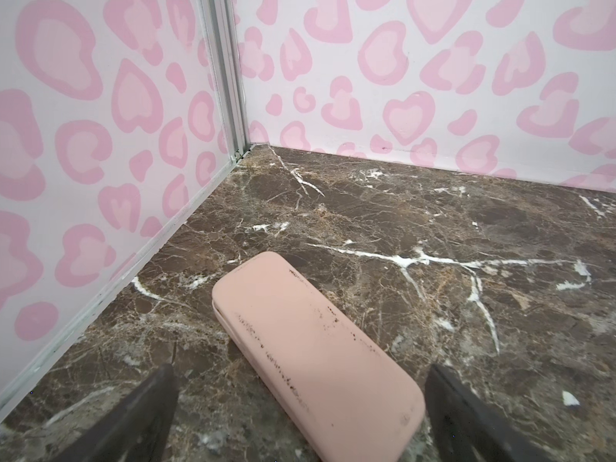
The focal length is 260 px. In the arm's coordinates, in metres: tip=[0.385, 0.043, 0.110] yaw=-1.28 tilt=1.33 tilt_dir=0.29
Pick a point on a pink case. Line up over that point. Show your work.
Pink case: pixel (347, 395)
Going straight down, the gripper lands at: (296, 452)
Offset right in the picture: about 0.031 m
Offset up in the picture: about 0.020 m
Picture right, in the arm's axes = (cos(yaw), sin(yaw)) = (cos(-1.28), sin(-1.28)) = (0.287, -0.958)
Picture up, in the arm's axes = (-sin(yaw), cos(yaw)) = (0.958, 0.287)
Move = offset right * picture right + offset up * picture up = 0.031 * (0.287, -0.958) + 0.020 * (0.958, 0.287) = (0.028, -0.024) m
Goal = tip + move = (0.385, 0.043) + (0.028, -0.024) = (0.413, 0.019) m
Length of the move = sqrt(0.028^2 + (-0.024)^2) = 0.037 m
Lined up before the move (within 0.02 m)? 0.037 >= 0.02, so no
